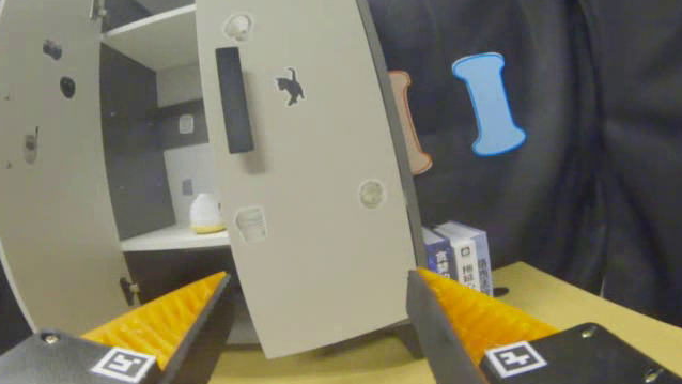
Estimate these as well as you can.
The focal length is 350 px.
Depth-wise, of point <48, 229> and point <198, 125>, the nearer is point <48, 229>.
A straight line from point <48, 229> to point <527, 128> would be 108cm long.
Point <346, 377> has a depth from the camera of 55cm.
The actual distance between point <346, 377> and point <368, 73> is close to 59cm.
